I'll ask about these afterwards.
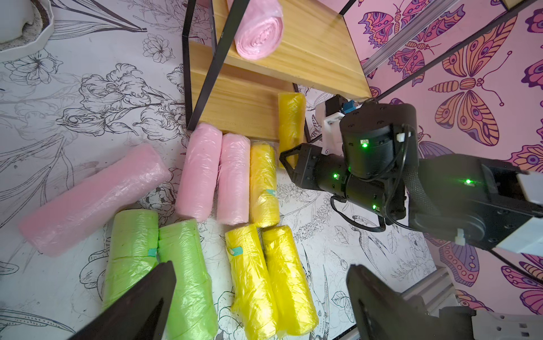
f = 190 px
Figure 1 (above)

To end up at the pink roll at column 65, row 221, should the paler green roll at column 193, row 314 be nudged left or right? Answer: left
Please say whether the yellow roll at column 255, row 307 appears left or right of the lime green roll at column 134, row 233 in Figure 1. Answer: right
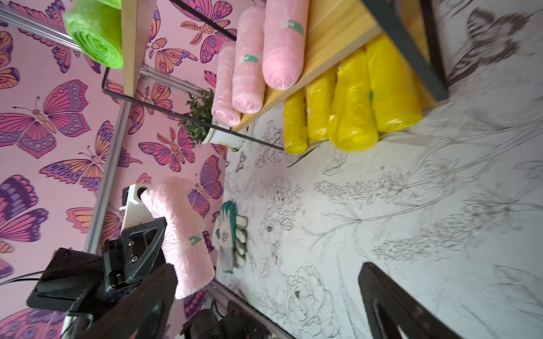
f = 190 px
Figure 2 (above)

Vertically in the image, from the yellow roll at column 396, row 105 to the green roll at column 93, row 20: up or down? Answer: up
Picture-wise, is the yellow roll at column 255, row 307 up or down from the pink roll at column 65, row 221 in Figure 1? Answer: down
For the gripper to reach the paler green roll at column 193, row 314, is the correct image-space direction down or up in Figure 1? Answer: down
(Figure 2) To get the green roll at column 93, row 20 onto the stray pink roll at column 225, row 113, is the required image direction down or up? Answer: down
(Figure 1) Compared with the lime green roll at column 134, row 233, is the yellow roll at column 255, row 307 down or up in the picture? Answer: down
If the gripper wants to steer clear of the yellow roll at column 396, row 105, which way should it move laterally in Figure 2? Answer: left
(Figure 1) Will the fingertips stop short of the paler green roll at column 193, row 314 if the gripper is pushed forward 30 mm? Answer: yes
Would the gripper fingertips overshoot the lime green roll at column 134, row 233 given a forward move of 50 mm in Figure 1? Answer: no
